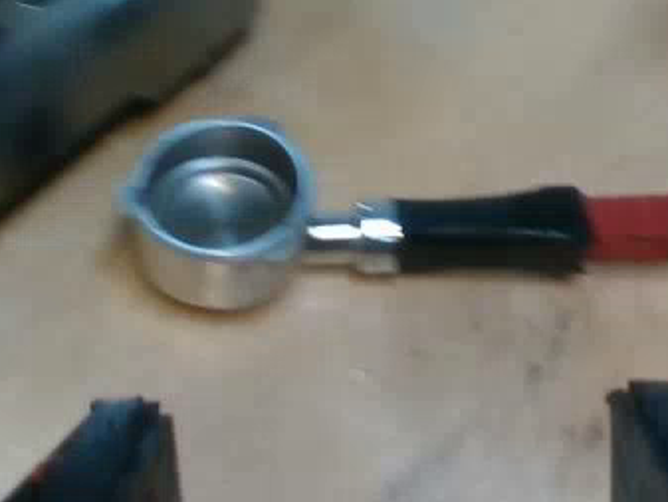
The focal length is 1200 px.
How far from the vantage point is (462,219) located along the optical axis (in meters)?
0.42

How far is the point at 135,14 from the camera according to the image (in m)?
0.42

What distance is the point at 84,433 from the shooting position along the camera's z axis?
10.7cm

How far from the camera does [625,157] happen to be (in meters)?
0.49

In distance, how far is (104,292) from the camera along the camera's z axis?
40.8cm

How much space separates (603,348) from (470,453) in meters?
0.07

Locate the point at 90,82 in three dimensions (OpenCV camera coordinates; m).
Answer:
(-0.083, -0.058, 0.411)

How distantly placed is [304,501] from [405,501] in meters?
0.03

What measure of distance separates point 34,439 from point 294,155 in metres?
0.12

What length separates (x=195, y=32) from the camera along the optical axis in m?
0.45

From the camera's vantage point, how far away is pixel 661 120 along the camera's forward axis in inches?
19.91

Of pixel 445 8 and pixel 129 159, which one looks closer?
pixel 129 159

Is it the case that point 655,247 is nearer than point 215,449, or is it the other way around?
point 215,449

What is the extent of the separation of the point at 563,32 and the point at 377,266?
0.18 meters

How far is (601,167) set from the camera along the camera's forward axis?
0.48 metres

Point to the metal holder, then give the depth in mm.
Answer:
[221, 211], 412 mm

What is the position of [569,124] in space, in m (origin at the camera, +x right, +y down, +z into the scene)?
(0.098, -0.053, 0.496)
